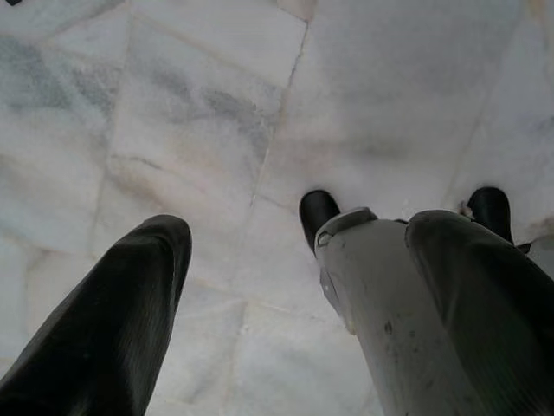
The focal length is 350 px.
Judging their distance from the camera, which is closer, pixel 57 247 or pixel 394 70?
pixel 394 70

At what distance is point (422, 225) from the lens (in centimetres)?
10.0

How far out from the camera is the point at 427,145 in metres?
0.597

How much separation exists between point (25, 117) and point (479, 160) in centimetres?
79.7

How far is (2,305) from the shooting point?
678mm

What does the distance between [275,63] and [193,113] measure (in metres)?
0.163

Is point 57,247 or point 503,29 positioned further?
point 57,247

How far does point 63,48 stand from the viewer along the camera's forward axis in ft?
1.965

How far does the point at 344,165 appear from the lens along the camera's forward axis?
604mm

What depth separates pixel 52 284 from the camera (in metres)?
0.665

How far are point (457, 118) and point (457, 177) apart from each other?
99 millimetres

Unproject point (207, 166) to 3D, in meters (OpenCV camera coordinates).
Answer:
(-0.128, -0.072, 0.617)

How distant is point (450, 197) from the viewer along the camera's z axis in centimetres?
61.0

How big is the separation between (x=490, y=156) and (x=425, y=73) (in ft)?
0.592

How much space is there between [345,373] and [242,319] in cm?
22.2

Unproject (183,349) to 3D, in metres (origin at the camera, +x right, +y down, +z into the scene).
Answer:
(-0.185, 0.272, 0.674)

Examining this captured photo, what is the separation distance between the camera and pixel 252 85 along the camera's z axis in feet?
1.943

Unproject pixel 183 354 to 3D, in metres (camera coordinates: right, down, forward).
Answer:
(-0.188, 0.282, 0.676)

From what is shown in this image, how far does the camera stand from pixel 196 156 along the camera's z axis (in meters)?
0.615

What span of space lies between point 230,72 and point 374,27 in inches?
9.71

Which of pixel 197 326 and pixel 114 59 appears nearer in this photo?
pixel 114 59
